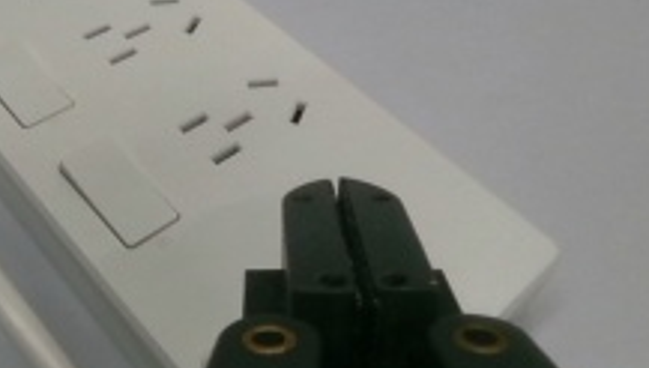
* **the spot at (x=602, y=306) depth:** 17.3 centimetres
* **distance the spot at (x=471, y=10) to the spot at (x=405, y=109):** 6.3 centimetres
* **est. distance the spot at (x=602, y=306) to the spot at (x=276, y=348):** 12.9 centimetres
* **less depth (the spot at (x=276, y=348) vs the spot at (x=563, y=67)):** The spot at (x=276, y=348)
* **true distance the spot at (x=477, y=55) to the spot at (x=82, y=297):** 15.5 centimetres
* **which farther the spot at (x=82, y=297) or the spot at (x=477, y=55):** The spot at (x=477, y=55)
